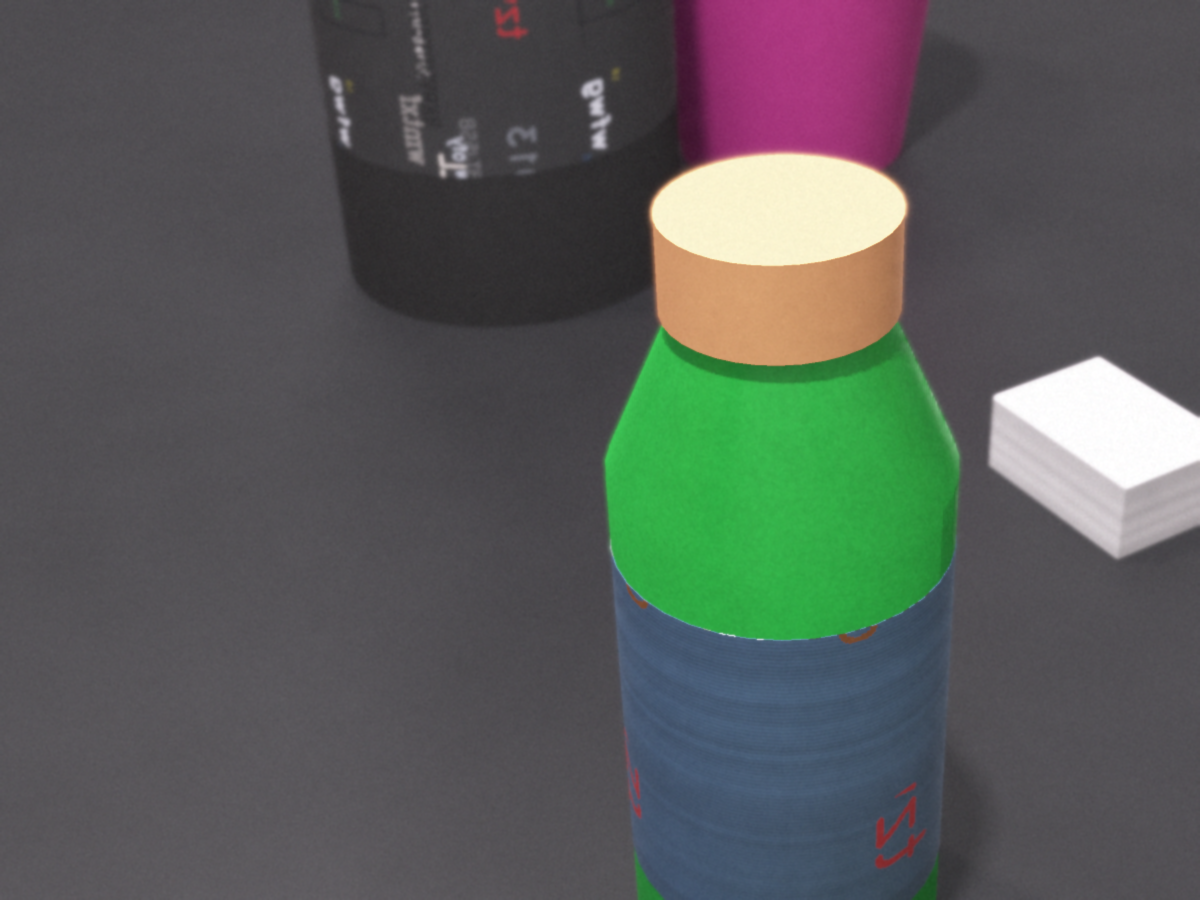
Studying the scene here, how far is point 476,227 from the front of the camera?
1.367ft

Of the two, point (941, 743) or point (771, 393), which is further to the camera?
point (941, 743)

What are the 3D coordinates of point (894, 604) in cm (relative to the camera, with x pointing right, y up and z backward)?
(3.6, -1.9, -21.9)

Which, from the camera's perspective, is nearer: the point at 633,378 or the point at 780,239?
the point at 780,239

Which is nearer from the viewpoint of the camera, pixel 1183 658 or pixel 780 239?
pixel 780 239

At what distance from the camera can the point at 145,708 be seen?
0.32m

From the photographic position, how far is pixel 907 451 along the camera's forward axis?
0.21 m

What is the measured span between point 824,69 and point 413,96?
11.8 centimetres

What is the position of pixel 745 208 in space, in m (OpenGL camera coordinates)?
(0.017, 0.029, -0.210)

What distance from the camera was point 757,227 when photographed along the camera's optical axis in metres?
0.21

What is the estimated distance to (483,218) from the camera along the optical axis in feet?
1.36

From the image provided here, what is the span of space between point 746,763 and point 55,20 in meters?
0.51

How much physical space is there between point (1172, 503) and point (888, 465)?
0.15 metres

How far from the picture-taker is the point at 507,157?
407 millimetres

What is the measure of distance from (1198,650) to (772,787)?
0.12 meters

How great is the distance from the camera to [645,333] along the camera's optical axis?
42.4cm

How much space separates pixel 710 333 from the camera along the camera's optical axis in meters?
0.21
